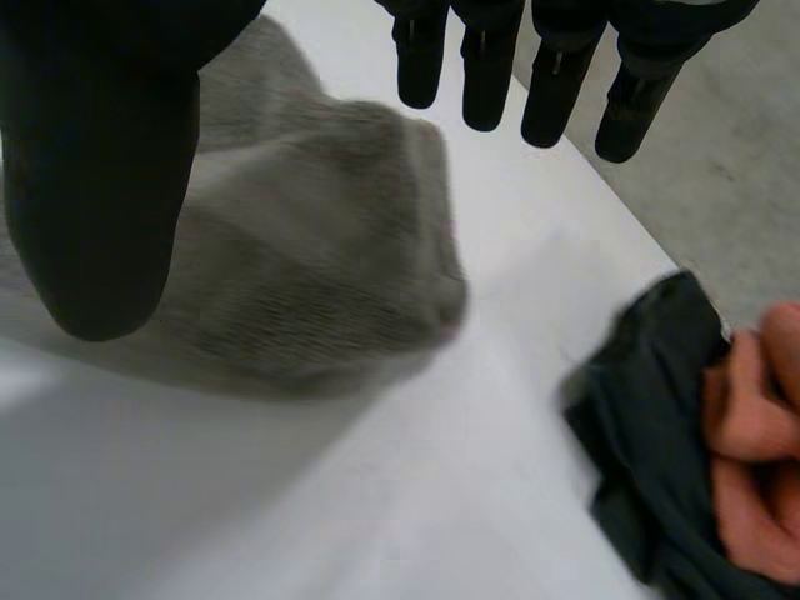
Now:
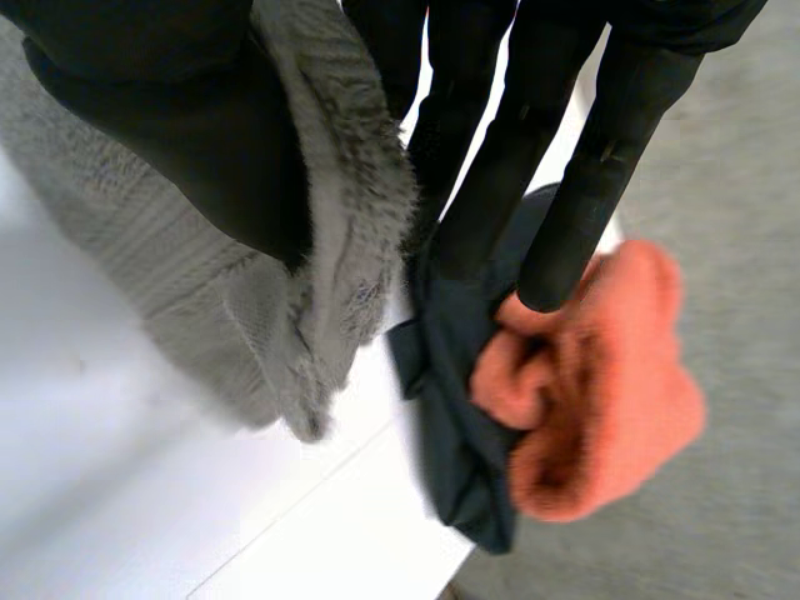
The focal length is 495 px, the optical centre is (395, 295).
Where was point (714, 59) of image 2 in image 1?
[731, 110]
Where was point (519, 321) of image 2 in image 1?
[746, 448]
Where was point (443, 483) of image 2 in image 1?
out of view
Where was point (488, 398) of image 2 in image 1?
[753, 555]
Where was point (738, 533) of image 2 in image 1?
out of view
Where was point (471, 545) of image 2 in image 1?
out of view
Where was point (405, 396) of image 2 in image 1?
[642, 580]
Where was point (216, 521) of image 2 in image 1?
out of view
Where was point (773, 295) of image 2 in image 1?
out of view
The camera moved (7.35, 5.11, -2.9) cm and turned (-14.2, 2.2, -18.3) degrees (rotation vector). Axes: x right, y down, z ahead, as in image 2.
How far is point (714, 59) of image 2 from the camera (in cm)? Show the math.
Match in image 1: (731, 110)
Lens distortion: small
Corrected for the turn = (731, 110) rotated by (14.2, -2.2, 18.3) degrees = (800, 92)
Shift in x = 800 - 714 = 86 px
Pixels from centre = 800 - 395 = 405 px
Depth = (focal length * move right - pixels from centre * move ahead) / shift = (495 * 7.35 - 405 * (-2.9)) / 86 = (3638.25 - (-1174.5)) / 86 = 4812.75 / 86 = 56.0 cm
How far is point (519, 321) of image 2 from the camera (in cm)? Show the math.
Match in image 1: (746, 448)
Lens distortion: small
Corrected for the turn = (746, 448) rotated by (14.2, -2.2, 18.3) degrees = (656, 410)
Shift in x = 656 - 519 = 137 px
Pixels from centre = 656 - 395 = 261 px
Depth = (focal length * move right - pixels from centre * move ahead) / shift = (495 * 7.35 - 261 * (-2.9)) / 137 = (3638.25 - (-756.9)) / 137 = 4395.15 / 137 = 32.1 cm
